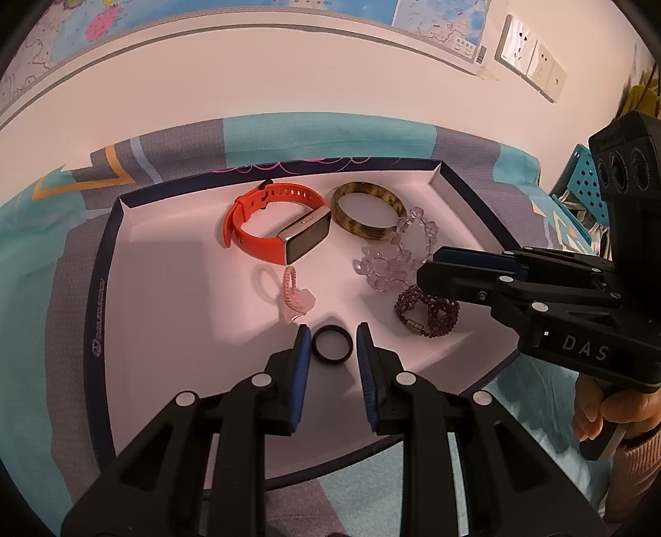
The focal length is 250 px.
How far off is the point at <322, 359> from whoever took this picture? Answer in a sentence.
The scene depth at the point at <322, 359> is 0.124 m.
How far off is the point at <352, 310> from whoever took this picture? Answer in a sentence.
The scene depth at the point at <352, 310> is 0.146 m.
How far off is the point at <501, 158> from whoever took this picture? Answer in a sentence.
The scene depth at the point at <501, 158> is 0.350 m.
How far off is the point at <507, 159> from whoever took this picture? Answer in a sentence.
The scene depth at the point at <507, 159> is 0.357 m.
